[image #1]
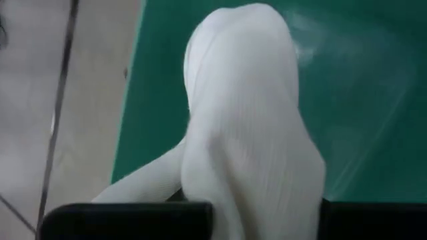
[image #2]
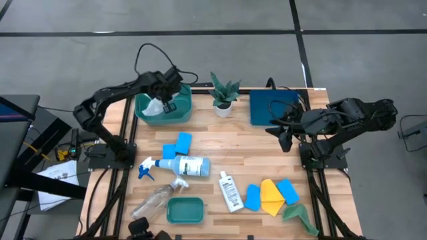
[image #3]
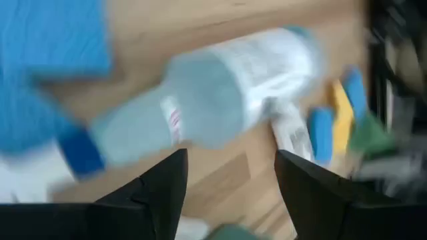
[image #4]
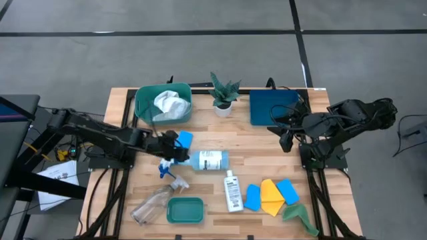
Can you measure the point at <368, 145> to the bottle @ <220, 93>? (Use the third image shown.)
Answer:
48.8 centimeters
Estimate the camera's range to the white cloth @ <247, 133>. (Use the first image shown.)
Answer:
6.8 centimeters
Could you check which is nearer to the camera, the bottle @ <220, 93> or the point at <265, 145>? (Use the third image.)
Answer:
The bottle @ <220, 93>
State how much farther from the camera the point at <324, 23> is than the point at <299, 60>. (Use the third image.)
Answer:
19.2 centimeters
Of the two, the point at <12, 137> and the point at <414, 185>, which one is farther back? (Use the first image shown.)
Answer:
The point at <12, 137>
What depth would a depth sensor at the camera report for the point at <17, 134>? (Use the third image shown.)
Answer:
14.5 centimeters
